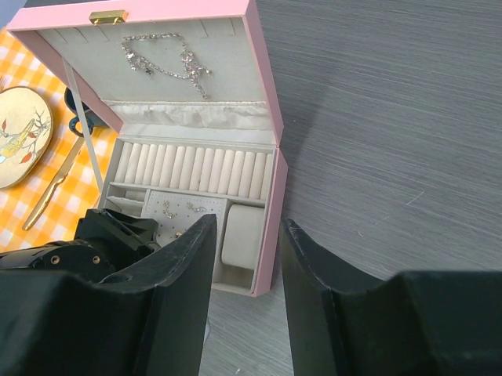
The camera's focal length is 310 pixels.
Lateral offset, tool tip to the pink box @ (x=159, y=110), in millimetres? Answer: left: 108 millimetres
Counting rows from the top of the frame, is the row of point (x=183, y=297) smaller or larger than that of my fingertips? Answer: larger
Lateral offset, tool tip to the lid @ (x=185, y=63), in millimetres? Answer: left: 59 millimetres
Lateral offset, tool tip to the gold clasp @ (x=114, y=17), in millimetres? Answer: left: 103 millimetres
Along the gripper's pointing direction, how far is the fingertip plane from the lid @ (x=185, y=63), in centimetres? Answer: 18.6 centimetres
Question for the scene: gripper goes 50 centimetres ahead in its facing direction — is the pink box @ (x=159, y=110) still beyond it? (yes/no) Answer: no
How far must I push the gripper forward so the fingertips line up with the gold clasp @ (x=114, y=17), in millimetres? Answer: 166 millimetres
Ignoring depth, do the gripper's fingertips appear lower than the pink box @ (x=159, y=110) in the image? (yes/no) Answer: yes
